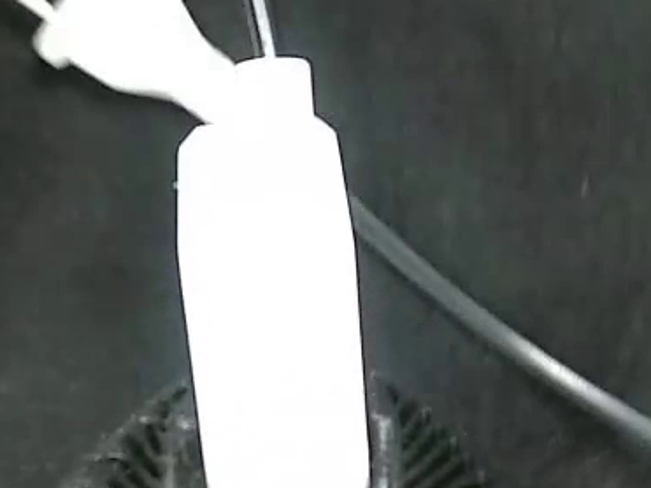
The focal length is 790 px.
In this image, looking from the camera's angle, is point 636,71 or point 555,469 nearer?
point 636,71

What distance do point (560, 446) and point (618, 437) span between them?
0.53 inches

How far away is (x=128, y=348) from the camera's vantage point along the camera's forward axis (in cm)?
16.2

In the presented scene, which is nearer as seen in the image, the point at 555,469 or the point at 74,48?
the point at 74,48

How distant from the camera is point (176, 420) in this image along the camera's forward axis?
116mm

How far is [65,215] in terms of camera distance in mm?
153

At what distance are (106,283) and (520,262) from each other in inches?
3.29

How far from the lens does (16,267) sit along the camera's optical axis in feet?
0.511

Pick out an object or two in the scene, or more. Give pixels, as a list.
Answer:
- socket (269, 292)

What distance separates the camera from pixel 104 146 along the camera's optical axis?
0.493 ft

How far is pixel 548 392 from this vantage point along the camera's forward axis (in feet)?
0.569

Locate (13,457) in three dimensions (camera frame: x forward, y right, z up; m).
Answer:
(0.168, -0.066, -0.045)

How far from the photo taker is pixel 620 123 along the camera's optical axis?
0.513ft

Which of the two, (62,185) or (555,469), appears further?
(555,469)

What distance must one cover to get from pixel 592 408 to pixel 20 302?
0.405 ft

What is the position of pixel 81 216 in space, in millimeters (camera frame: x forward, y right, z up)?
(154, -47, 5)

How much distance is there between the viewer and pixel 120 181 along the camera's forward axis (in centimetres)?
15.2
